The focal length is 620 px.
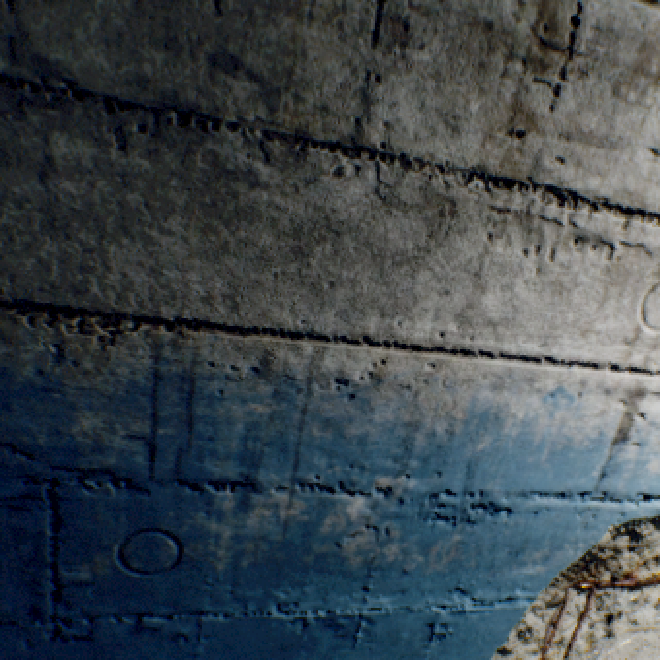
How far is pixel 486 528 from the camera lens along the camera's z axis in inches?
54.6

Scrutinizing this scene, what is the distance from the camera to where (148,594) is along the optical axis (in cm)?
134

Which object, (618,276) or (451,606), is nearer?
(618,276)

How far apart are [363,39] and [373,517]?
0.92 metres

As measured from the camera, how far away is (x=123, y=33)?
96 cm

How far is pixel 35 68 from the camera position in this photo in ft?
3.17

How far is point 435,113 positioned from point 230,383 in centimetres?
59

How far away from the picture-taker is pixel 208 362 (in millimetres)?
1159

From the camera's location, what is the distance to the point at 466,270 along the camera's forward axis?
1.14m

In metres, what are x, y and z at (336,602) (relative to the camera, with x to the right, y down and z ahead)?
(0.02, 0.63, 1.42)

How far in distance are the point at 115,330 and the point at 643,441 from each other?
113 centimetres

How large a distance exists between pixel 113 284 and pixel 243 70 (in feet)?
1.30

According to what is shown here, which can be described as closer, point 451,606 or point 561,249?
point 561,249

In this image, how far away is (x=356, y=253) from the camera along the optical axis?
1106 millimetres

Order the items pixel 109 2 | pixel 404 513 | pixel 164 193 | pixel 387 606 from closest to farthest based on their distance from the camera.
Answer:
pixel 109 2, pixel 164 193, pixel 404 513, pixel 387 606

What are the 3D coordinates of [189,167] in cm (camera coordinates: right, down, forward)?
(-21, -25, 103)

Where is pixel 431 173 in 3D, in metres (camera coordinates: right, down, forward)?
(0.18, -0.27, 1.06)

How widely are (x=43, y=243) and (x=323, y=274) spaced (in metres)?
0.43

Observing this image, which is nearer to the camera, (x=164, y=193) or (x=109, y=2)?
(x=109, y=2)

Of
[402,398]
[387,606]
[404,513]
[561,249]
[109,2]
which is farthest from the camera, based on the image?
[387,606]

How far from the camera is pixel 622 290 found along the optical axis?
3.88ft

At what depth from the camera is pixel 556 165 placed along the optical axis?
3.53 ft

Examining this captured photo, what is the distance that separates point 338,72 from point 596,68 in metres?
0.44
